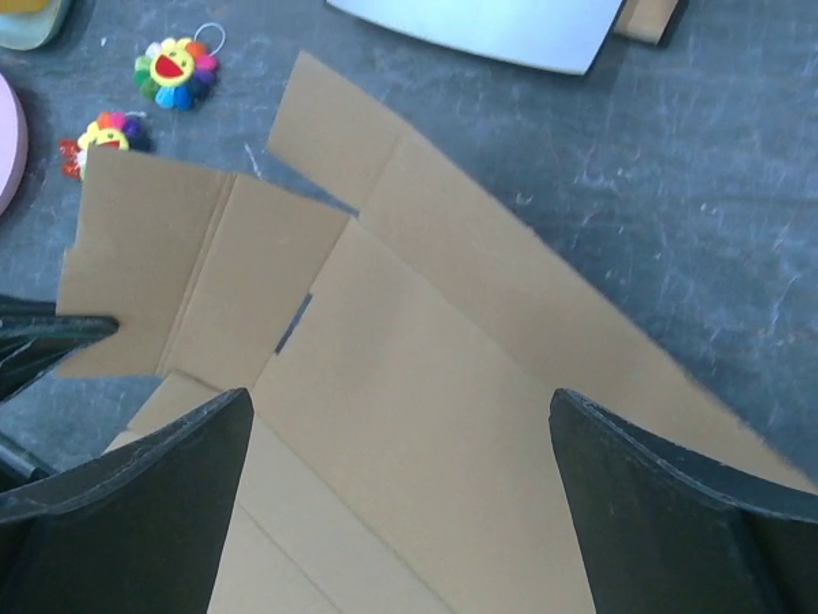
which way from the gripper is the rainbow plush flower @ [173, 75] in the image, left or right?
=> left
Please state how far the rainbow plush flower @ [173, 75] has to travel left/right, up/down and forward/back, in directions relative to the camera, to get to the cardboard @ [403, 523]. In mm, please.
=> 201 right / 359 down / 84 back
